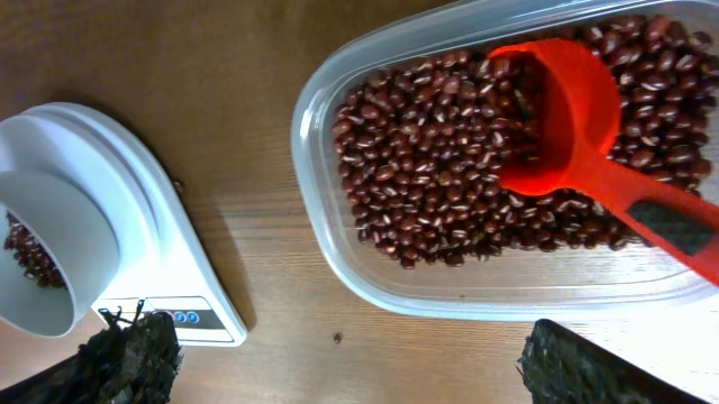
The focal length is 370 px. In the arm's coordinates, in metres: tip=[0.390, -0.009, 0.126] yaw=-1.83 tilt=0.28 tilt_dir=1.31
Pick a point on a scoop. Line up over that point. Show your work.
Scoop: at (667, 214)
Where the gripper would land: (406, 209)
Offset right in the picture ≈ 0.072 m
Offset up in the picture ≈ 0.032 m
Picture right, in the arm's axes = (cos(yaw), sin(yaw)) = (cos(-1.83), sin(-1.83)) = (-0.256, -0.967)
Picture up, in the arm's axes = (-sin(yaw), cos(yaw)) = (0.967, -0.256)
Move = offset right × picture right + offset up × picture up = 0.072 × (-0.256, -0.967) + 0.032 × (0.967, -0.256) = (0.013, -0.078) m
Goal = tip + move = (0.390, -0.009) + (0.013, -0.078) = (0.403, -0.087) m
Length of the move = √(0.013² + (-0.078)²) = 0.079 m
Lined up before moving (within 0.02 m)? 0.079 ≥ 0.02, so no
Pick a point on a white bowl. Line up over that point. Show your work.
White bowl: at (61, 217)
Where the gripper would land: (406, 209)
Offset right in the picture ≈ -0.203 m
Offset up in the picture ≈ -0.028 m
Picture right, in the arm's axes = (cos(yaw), sin(yaw)) = (cos(-1.83), sin(-1.83)) = (-0.256, -0.967)
Picture up, in the arm's axes = (-sin(yaw), cos(yaw)) = (0.967, -0.256)
Move = offset right × picture right + offset up × picture up = -0.203 × (-0.256, -0.967) + (-0.028) × (0.967, -0.256) = (0.025, 0.203) m
Goal = tip + move = (0.390, -0.009) + (0.025, 0.203) = (0.415, 0.194) m
Length of the move = √(0.025² + 0.203²) = 0.205 m
Lined up before moving (within 0.02 m)? 0.205 ≥ 0.02, so no
